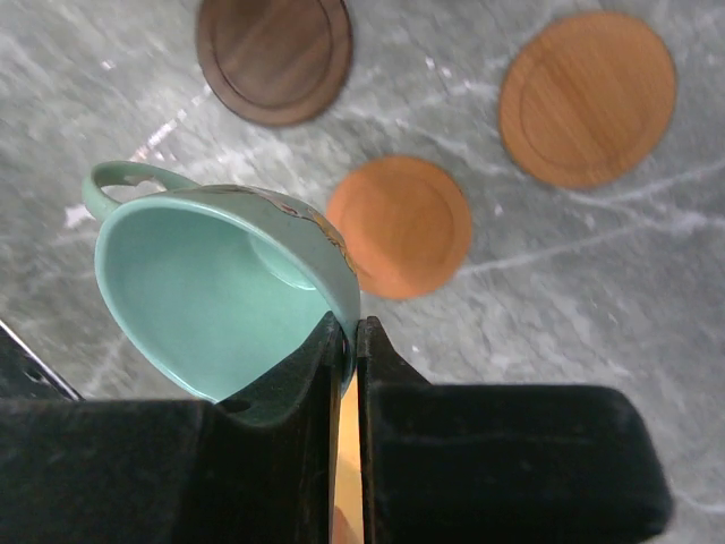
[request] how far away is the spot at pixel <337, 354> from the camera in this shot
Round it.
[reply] That's 0.11 m.
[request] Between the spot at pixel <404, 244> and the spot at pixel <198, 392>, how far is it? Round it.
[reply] Around 0.15 m.
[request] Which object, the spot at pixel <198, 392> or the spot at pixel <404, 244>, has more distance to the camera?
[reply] I'd go with the spot at pixel <404, 244>.
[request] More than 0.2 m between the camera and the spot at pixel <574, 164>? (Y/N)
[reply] Y.
